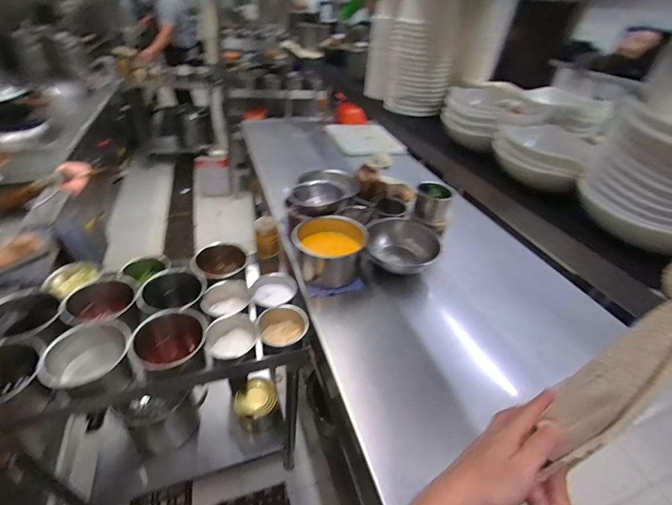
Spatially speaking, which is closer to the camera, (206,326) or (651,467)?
(206,326)

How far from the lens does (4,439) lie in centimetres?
71.8

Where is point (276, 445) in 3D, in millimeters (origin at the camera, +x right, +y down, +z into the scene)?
(-220, 705, 1207)

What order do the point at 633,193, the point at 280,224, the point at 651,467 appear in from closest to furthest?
the point at 633,193 → the point at 280,224 → the point at 651,467

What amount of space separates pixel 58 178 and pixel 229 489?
1.306 m

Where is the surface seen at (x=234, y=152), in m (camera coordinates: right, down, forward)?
(-0.745, -0.733, 2.414)

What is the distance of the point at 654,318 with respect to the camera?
0.328 metres

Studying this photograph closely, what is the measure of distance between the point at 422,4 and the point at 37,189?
141.9 centimetres

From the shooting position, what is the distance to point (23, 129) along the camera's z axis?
5.116 ft

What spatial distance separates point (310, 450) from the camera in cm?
131.6

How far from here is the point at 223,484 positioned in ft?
3.961

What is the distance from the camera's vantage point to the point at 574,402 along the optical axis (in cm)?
34.2

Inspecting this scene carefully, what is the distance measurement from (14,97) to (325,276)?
172.7 cm

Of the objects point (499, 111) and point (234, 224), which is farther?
point (234, 224)

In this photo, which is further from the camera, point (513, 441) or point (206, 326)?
point (206, 326)

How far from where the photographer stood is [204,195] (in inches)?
100.12

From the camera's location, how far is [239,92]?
2224mm

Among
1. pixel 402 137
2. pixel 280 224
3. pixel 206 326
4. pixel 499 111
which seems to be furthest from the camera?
pixel 280 224

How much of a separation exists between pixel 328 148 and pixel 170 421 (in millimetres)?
1279

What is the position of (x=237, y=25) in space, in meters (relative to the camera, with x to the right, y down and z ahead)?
(-0.592, -1.357, 1.972)

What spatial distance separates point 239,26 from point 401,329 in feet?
6.821

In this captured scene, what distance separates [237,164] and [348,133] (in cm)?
108.4

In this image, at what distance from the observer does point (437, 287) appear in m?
1.008
